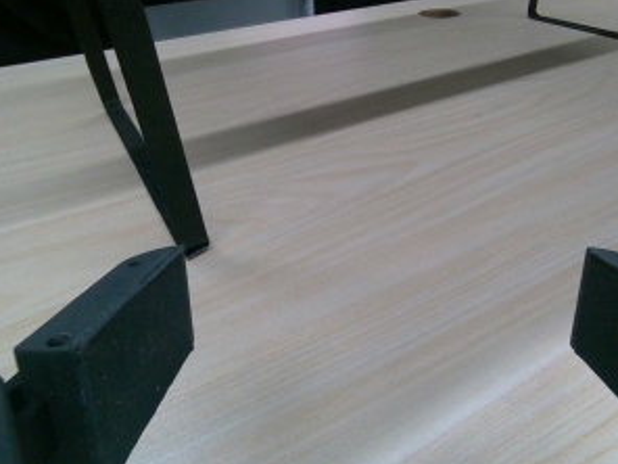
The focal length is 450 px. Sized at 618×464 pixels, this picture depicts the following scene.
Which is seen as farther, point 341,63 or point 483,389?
point 341,63

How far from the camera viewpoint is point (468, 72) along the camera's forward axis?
41.7 centimetres

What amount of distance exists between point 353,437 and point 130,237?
0.151 metres

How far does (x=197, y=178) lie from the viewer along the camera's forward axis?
0.276 metres

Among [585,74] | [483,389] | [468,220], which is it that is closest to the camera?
[483,389]

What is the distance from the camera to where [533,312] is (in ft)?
0.576

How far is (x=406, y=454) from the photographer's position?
0.134 m

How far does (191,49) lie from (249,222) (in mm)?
358

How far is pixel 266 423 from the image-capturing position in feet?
0.478

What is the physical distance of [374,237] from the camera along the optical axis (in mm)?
221

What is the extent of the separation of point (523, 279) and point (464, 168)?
10.0 centimetres

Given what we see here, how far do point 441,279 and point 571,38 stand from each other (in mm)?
467

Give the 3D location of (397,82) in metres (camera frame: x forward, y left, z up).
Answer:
(0.399, -0.079, 0.133)

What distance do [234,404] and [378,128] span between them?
22.8 centimetres

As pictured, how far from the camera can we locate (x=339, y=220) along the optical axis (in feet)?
0.767

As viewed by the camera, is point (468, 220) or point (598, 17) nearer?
point (468, 220)

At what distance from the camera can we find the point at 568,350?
15.9cm

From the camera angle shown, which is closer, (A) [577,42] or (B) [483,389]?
(B) [483,389]

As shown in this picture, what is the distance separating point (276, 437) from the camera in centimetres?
14.1

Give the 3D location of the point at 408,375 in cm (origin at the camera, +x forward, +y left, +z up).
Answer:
(15.6, -3.5, -5.0)

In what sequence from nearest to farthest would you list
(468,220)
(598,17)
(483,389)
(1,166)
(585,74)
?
(483,389) → (468,220) → (1,166) → (585,74) → (598,17)

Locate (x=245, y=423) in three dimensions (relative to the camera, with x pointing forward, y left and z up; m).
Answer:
(0.146, 0.020, -0.061)

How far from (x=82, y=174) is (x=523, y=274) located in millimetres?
258
